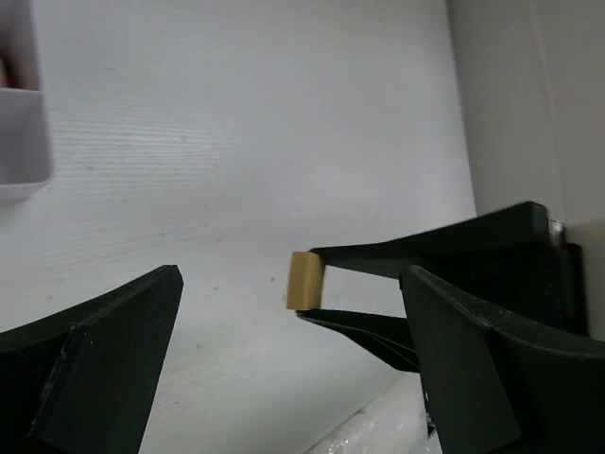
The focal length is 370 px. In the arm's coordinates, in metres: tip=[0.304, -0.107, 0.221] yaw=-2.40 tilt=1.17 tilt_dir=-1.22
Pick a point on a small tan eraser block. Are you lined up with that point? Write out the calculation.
Small tan eraser block: pixel (305, 283)
Spot straight below the gripper: (128, 277)
Error right in the image ~ 0.042 m
Error up in the image ~ -0.005 m
Image right, in the arm's axes = (cos(yaw), sin(yaw)) = (cos(-2.40), sin(-2.40)) = (-0.737, -0.675)
Image up, in the arm's axes = (-sin(yaw), cos(yaw)) = (0.675, -0.737)
Move = error right * image right + error up * image up = 0.042 * (-0.737, -0.675) + (-0.005) * (0.675, -0.737) = (-0.034, -0.025) m
Goal = tip + move = (0.304, -0.107) + (-0.034, -0.025) = (0.270, -0.132) m
Length of the move = sqrt((-0.034)**2 + (-0.025)**2) = 0.042 m
Lined up (within 0.02 m)? 0.042 >= 0.02, so no
